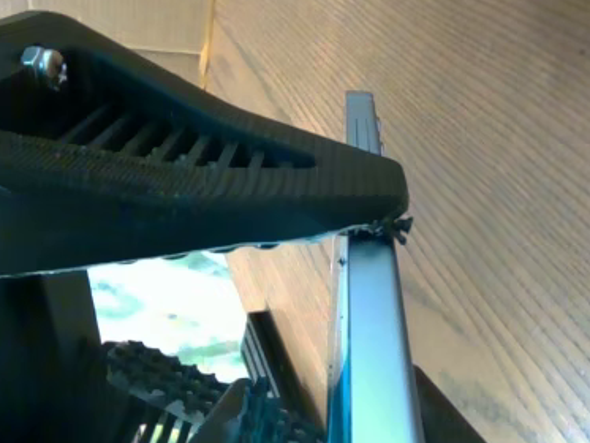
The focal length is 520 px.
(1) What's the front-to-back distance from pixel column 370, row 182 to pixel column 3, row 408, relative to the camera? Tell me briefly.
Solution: 3.6 cm, approximately.
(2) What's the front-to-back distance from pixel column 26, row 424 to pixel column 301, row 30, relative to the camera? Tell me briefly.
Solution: 29.5 cm, approximately.
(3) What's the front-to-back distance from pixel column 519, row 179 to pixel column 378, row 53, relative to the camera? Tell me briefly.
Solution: 9.9 cm, approximately.
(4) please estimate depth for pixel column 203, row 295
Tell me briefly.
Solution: Pixel column 203, row 295 sits about 101.0 cm away.
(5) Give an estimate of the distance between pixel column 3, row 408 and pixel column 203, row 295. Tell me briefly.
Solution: Looks like 90.7 cm.
